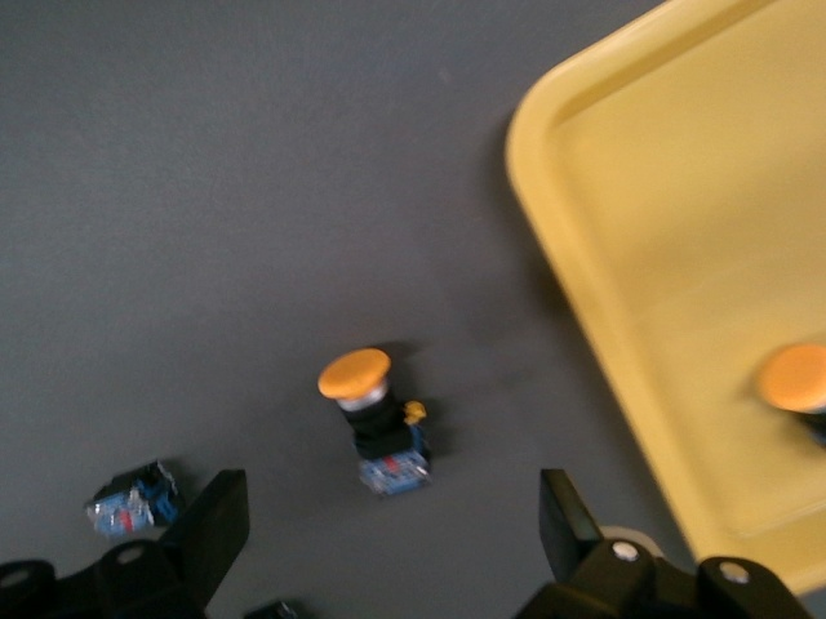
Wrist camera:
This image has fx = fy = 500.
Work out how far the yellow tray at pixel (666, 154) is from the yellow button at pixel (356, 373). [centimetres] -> 18 cm
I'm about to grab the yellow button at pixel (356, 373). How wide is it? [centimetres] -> 4 cm
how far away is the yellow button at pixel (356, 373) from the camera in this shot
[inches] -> 10 in
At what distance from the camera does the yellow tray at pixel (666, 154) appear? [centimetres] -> 24 cm
